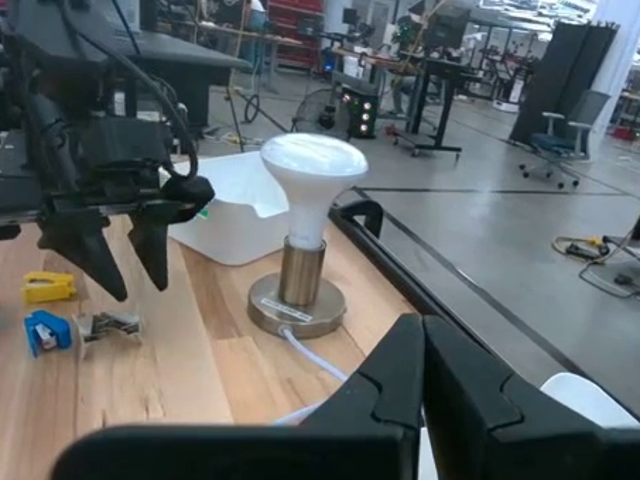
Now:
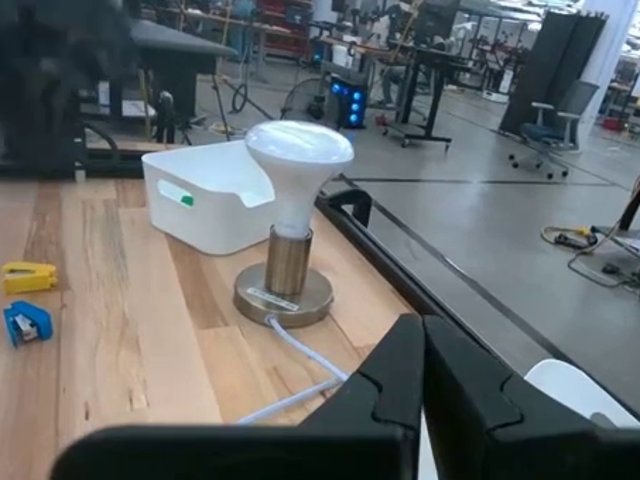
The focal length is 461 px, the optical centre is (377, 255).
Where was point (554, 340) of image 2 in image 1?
[567, 353]
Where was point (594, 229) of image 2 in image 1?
[605, 239]
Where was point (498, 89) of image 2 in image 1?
[508, 99]
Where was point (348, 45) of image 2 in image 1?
[359, 56]
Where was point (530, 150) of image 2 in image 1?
[541, 159]
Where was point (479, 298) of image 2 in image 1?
[490, 308]
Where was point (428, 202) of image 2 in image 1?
[438, 212]
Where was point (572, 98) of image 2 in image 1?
[583, 107]
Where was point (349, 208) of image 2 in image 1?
[361, 219]
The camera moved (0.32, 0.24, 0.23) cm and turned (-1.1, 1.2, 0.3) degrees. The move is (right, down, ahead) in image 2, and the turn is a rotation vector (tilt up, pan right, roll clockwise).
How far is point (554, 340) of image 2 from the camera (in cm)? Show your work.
Match in image 1: (567, 353)
Lens distortion: small
Corrected for the turn = (567, 353) rotated by (1.1, -1.2, -0.3) degrees = (556, 342)
Disparity in x = 556 - 554 = 2 px, too small to triangulate
Depth ≈ 214.0 cm
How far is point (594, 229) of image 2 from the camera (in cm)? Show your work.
Match in image 1: (605, 239)
Lens distortion: small
Corrected for the turn = (605, 239) rotated by (1.1, -1.2, -0.3) degrees = (593, 229)
Disparity in x = 593 - 594 = -1 px, too small to triangulate
Depth ≈ 340.8 cm
